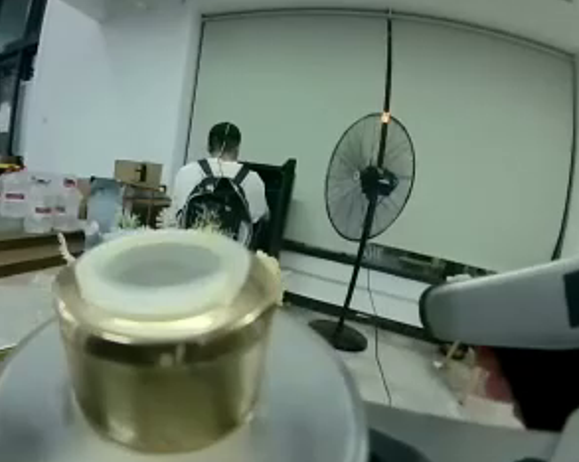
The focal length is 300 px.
Q: Locate a fan with one point.
A: 366,190
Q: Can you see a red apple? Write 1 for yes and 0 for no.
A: 0
